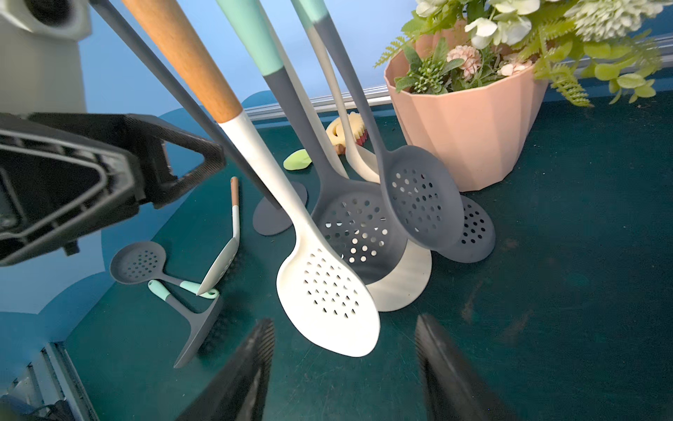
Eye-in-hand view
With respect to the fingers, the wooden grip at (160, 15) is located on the left.
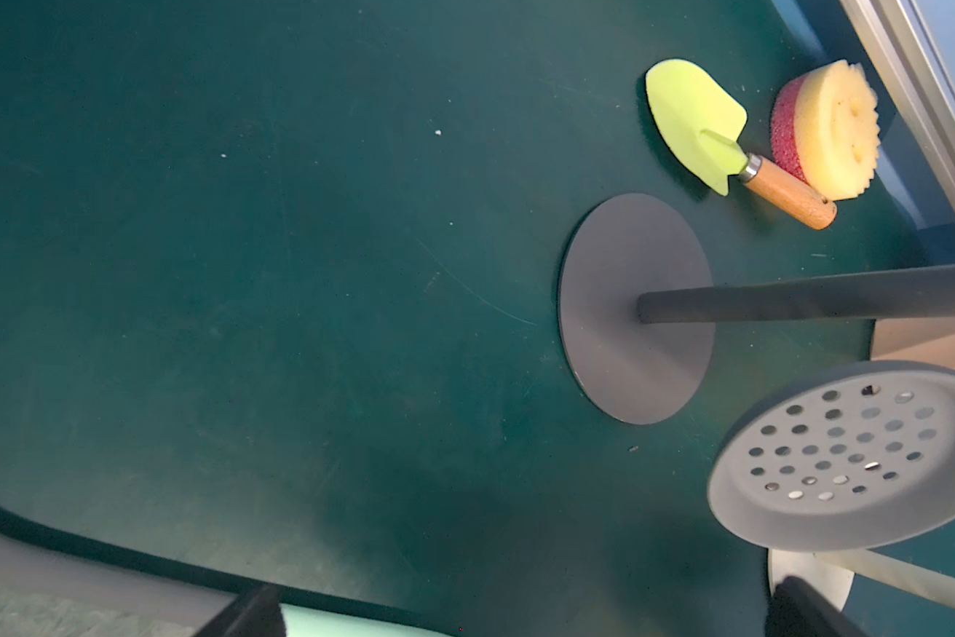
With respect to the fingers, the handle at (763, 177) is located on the right.
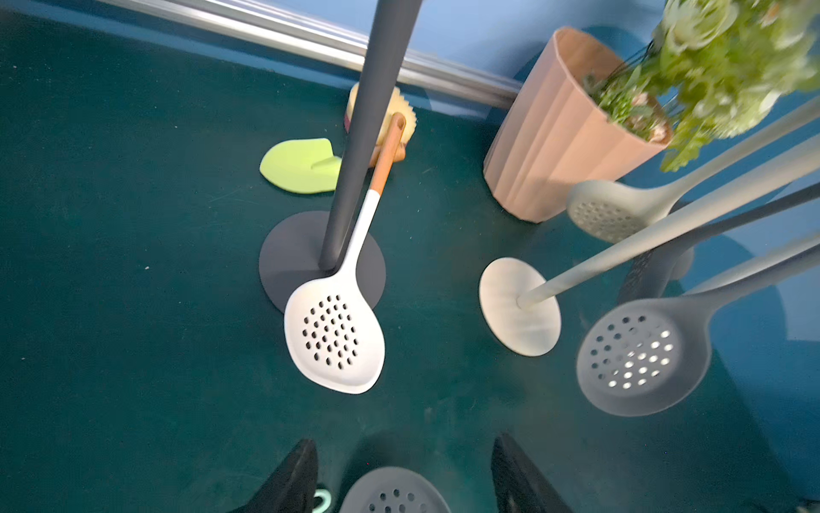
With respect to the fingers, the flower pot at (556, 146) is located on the right.
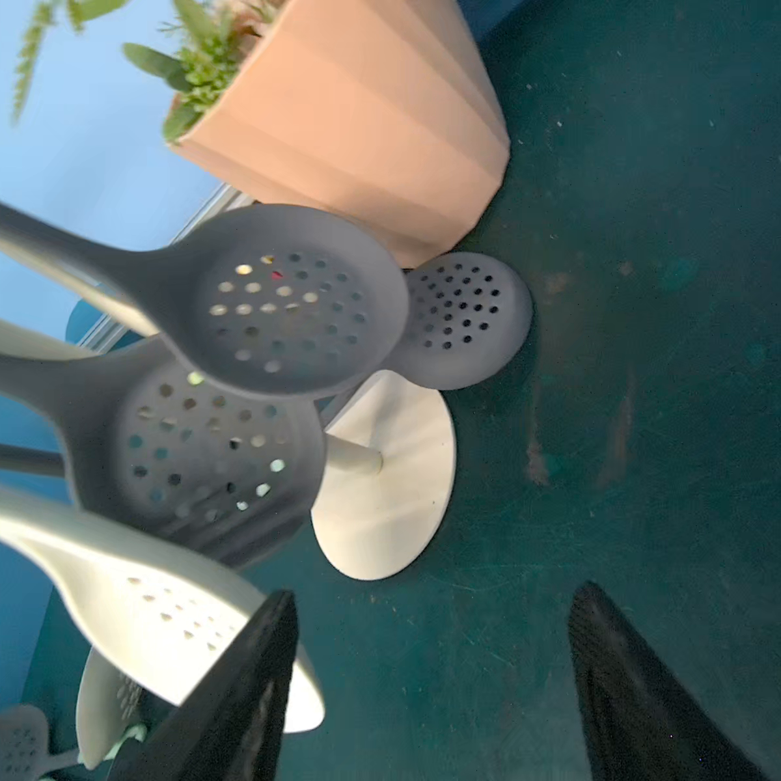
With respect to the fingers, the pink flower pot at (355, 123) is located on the left.
